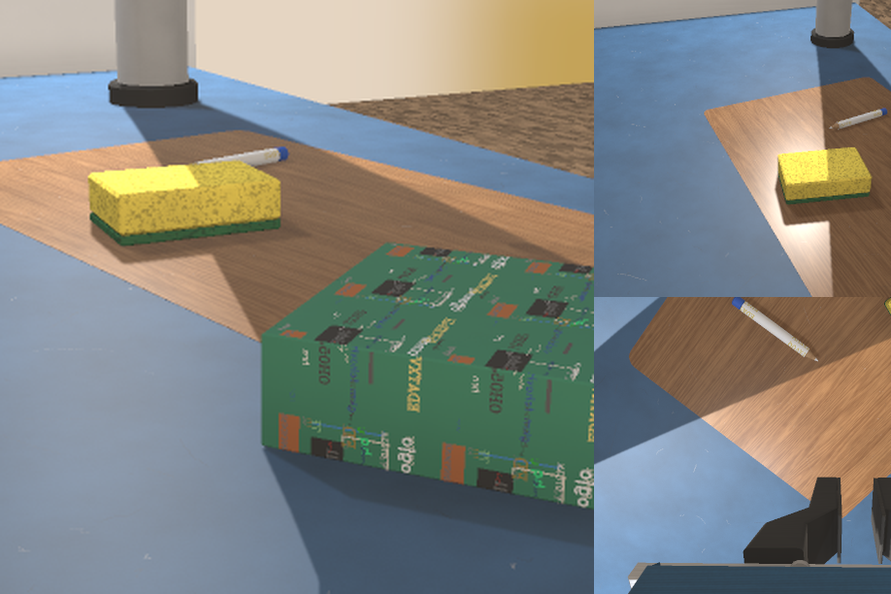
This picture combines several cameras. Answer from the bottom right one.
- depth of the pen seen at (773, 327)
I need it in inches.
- It's 14.7 in away.
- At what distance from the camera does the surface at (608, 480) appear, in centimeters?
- I'd estimate 49.7 cm.
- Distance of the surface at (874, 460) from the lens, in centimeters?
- Roughly 41.3 cm from the viewpoint.
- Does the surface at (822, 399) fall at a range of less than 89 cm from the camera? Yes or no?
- yes
